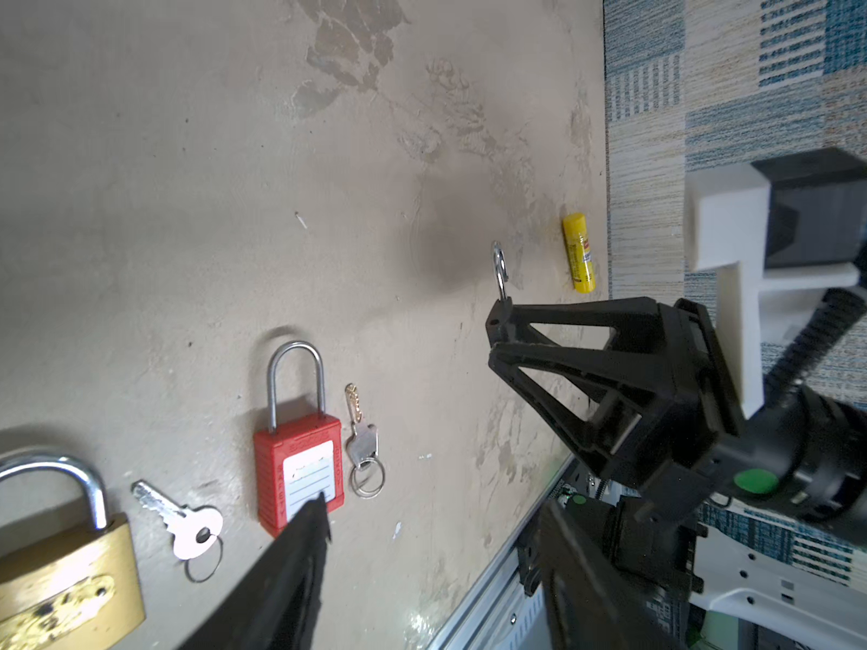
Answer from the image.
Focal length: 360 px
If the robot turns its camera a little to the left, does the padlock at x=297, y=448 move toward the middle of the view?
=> Yes
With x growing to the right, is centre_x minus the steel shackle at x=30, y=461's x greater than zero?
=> Yes
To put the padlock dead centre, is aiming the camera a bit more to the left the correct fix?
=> Yes
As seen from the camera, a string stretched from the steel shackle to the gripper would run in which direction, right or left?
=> Right
